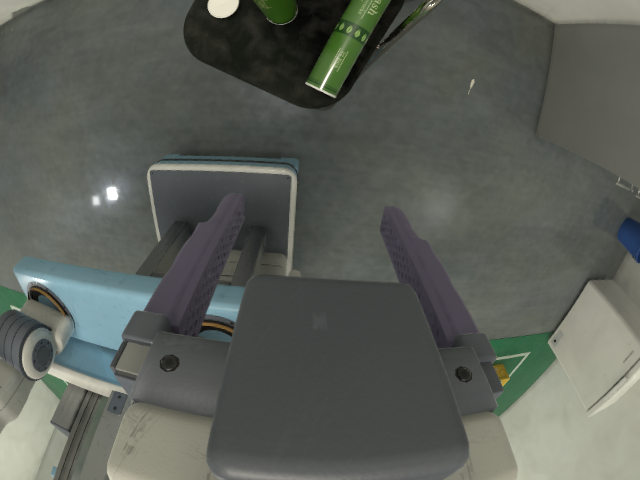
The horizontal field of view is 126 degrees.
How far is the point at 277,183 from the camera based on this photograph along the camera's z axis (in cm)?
94.4

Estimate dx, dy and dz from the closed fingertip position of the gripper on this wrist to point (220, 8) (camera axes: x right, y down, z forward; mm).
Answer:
(-209, -478, 288)

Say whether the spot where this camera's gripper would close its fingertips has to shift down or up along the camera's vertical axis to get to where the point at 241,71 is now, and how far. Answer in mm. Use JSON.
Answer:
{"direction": "up", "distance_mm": 355}

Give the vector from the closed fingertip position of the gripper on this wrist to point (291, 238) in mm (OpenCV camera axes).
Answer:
(-101, 11, 891)

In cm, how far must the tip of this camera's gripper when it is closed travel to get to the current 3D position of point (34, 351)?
51.1

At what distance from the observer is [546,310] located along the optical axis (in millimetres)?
1700

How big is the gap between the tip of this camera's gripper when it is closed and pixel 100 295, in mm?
401

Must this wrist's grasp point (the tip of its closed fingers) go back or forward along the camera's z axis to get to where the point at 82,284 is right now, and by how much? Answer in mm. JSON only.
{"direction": "forward", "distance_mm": 182}

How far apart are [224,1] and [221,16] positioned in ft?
0.12

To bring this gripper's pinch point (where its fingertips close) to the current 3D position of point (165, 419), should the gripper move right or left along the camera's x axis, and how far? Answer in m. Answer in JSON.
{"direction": "left", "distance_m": 0.025}

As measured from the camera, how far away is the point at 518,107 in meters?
0.98

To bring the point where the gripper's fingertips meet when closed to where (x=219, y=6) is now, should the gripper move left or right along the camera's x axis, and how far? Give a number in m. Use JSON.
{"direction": "left", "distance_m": 0.211}

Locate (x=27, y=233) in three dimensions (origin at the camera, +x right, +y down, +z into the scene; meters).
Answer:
(-1.964, -0.044, 1.242)

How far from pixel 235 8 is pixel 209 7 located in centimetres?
6.0

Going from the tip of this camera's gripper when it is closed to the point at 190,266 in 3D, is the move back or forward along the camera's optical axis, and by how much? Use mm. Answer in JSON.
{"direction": "back", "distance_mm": 69}

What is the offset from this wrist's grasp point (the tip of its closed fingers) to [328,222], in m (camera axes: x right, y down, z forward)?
(0.041, -0.061, 1.108)

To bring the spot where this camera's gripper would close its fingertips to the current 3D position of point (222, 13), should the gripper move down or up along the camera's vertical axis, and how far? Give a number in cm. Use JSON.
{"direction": "up", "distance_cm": 46.7}

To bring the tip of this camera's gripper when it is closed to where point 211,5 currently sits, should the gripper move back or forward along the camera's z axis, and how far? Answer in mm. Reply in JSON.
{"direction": "forward", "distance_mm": 282}

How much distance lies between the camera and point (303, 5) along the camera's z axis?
47.5cm
